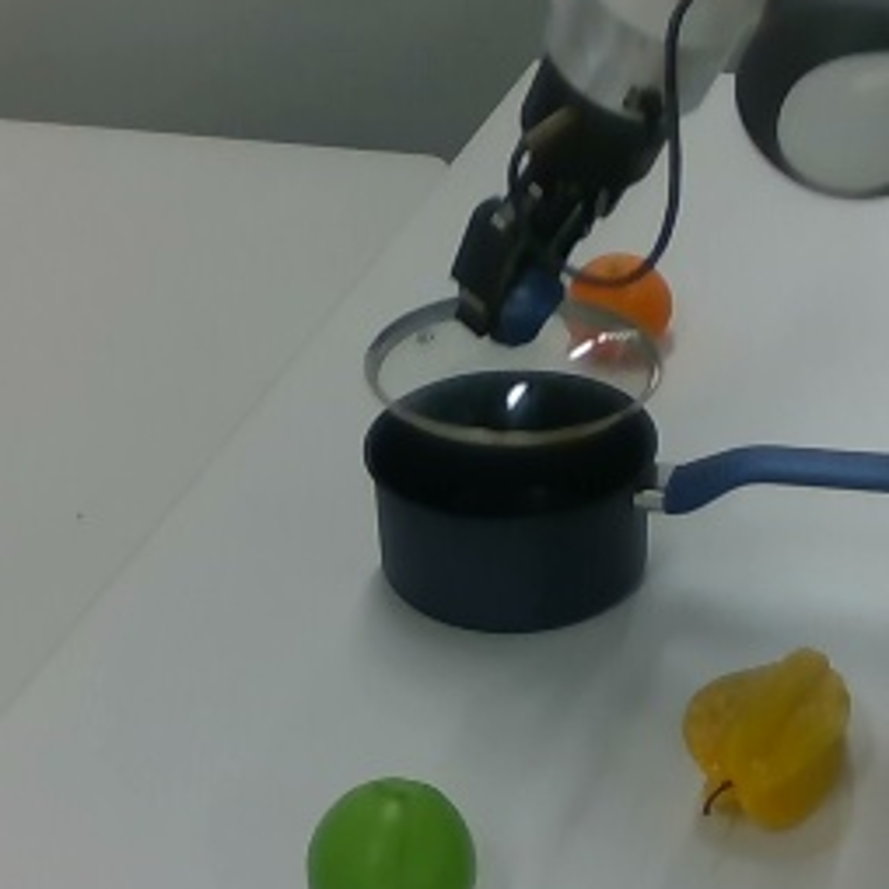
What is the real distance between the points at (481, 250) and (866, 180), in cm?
23.5
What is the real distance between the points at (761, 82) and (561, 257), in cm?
28.6
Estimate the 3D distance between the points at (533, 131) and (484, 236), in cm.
5.7
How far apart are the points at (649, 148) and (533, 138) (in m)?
0.058
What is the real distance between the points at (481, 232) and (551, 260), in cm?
12.2
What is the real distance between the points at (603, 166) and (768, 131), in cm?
15.2
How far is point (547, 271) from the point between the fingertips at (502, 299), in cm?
3.3
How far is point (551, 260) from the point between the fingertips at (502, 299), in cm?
3.6
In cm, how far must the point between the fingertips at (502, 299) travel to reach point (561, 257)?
4.0
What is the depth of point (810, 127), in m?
0.901
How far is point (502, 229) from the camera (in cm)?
107.2
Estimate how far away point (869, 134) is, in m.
0.896
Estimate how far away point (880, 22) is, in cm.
87.7
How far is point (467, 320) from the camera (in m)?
1.156
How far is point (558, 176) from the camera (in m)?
1.070
